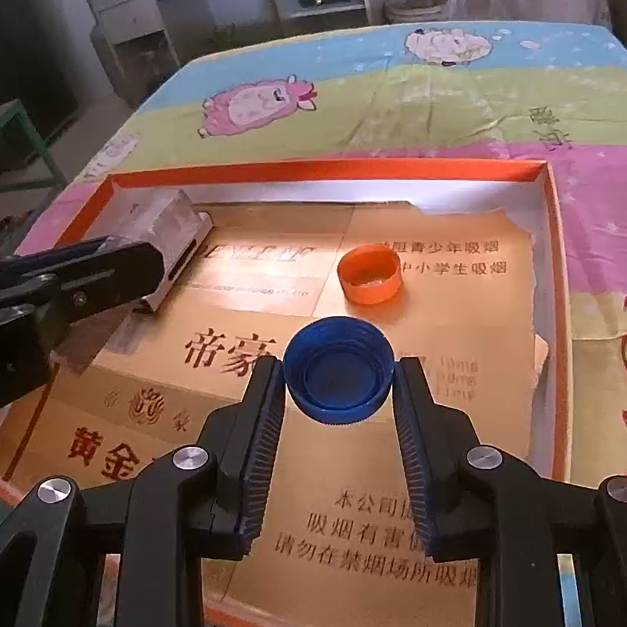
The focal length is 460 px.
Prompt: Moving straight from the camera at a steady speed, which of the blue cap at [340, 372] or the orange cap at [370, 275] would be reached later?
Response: the orange cap

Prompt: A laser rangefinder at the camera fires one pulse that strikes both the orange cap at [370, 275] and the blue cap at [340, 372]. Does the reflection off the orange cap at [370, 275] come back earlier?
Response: no

